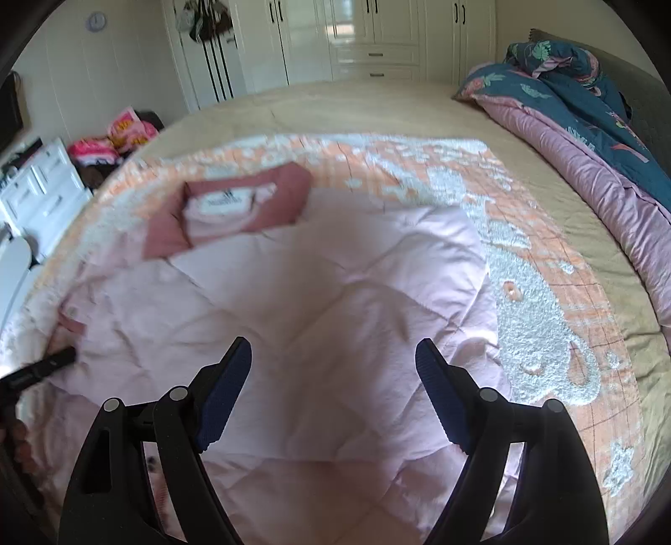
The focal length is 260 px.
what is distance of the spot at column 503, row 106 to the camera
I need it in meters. 0.516 meters
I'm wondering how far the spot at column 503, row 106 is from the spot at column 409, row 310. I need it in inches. 30.9 inches
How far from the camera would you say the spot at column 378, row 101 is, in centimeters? 72.2 centimeters
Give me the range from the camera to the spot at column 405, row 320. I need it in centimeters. 15.2 centimeters
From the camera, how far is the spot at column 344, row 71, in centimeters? 172.6 centimeters
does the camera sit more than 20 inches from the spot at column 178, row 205 no
